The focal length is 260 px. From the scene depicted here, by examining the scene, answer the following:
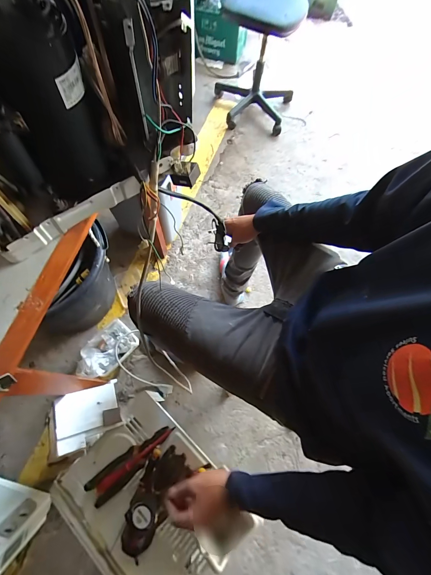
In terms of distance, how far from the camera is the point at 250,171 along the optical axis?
4.834ft

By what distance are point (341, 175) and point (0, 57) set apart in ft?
5.431

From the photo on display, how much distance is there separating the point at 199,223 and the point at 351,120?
1.236 m

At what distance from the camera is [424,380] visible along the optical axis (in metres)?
0.220

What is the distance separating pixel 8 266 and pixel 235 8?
1452 millimetres

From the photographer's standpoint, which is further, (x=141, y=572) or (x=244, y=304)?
(x=244, y=304)

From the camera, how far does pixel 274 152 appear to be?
1.528 m

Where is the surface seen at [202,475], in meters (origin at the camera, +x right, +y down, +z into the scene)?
(-0.026, 0.344, 0.475)

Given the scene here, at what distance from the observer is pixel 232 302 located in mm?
1176

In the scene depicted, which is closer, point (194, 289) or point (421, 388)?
point (421, 388)

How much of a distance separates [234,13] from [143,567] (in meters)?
1.941

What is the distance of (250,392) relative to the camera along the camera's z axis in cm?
51.5

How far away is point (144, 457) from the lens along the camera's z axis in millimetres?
676

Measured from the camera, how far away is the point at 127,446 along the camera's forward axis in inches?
27.26

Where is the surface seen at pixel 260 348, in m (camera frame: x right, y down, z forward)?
(0.090, 0.122, 0.528)

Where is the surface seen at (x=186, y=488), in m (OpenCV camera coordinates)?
(-0.055, 0.375, 0.484)

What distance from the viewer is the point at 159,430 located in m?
0.713

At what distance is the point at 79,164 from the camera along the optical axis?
1.181 ft

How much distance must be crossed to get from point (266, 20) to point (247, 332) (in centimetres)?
145.4

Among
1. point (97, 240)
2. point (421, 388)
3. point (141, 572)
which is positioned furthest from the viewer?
point (97, 240)

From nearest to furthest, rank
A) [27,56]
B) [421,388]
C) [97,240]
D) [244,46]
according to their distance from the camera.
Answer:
[421,388] < [27,56] < [97,240] < [244,46]

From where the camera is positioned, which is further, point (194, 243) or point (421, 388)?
point (194, 243)

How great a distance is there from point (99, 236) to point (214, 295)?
0.541 meters
